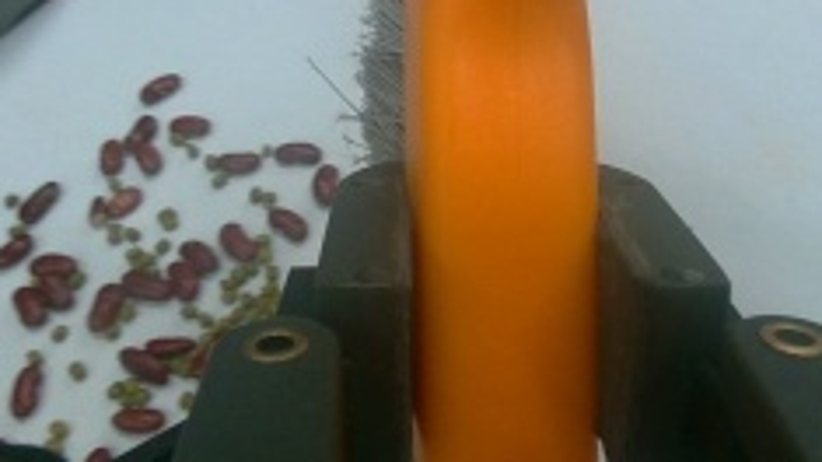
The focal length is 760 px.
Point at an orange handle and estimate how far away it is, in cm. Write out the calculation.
Pixel: (501, 176)
Opposite edges: (414, 234), (592, 234)
Apparent size = 592 - 414 = 178 px
Physical size ≈ 1.8 cm
Distance = focal length · physical size / apparent size = 760 · 1.8 / 178 = 7.7 cm
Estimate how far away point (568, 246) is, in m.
0.077
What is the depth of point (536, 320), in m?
0.077
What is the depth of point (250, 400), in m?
0.065
